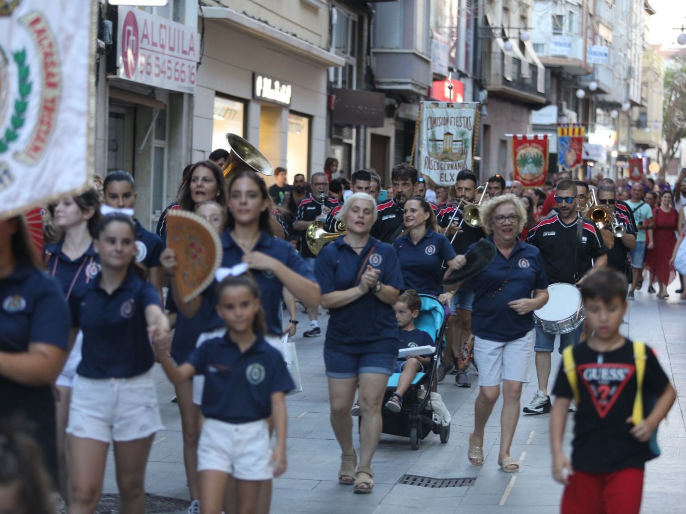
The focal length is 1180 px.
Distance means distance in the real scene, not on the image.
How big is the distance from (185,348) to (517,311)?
2568 mm

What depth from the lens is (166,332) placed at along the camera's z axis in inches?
196

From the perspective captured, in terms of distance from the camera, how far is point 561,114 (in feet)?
168

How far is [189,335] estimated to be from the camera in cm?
622

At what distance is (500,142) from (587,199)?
29.6 metres

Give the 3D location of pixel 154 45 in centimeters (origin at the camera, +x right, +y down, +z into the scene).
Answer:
(-257, -289, 1605)

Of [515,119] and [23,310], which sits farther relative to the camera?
[515,119]

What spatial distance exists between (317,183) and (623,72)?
51.6m

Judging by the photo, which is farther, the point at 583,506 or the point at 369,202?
the point at 369,202

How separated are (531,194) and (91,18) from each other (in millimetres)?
14237

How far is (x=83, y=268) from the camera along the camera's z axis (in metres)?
5.69

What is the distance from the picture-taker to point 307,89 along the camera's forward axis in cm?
2393

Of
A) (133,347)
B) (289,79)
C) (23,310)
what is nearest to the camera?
(23,310)

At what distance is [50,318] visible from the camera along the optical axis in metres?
4.24

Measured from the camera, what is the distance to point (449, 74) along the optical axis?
34109mm

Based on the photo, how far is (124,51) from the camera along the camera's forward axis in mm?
15104

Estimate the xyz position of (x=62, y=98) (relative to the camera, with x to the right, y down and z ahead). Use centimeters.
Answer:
(-106, -60, 447)

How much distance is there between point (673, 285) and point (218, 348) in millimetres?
20551

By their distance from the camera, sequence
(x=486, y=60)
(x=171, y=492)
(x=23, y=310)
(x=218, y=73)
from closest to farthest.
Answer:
(x=23, y=310)
(x=171, y=492)
(x=218, y=73)
(x=486, y=60)

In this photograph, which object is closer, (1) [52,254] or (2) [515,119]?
(1) [52,254]

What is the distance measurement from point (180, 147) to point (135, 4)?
489 centimetres

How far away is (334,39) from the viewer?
26.0 meters

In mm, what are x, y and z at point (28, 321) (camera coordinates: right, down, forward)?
(-1135, 234, 4245)
